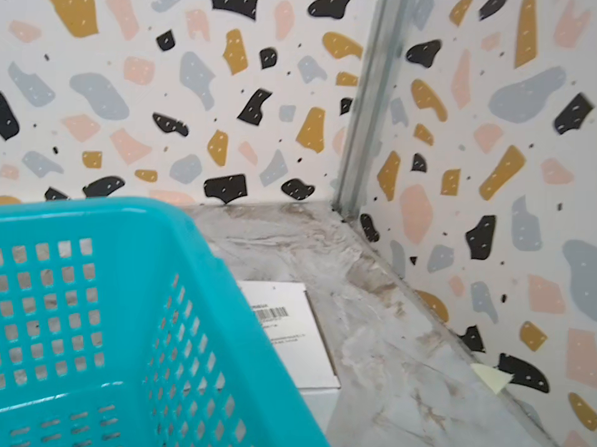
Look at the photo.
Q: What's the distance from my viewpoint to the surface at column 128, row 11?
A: 41.0cm
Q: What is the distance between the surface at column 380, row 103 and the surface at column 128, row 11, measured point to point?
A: 29.8cm
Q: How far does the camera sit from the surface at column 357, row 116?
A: 54.8cm
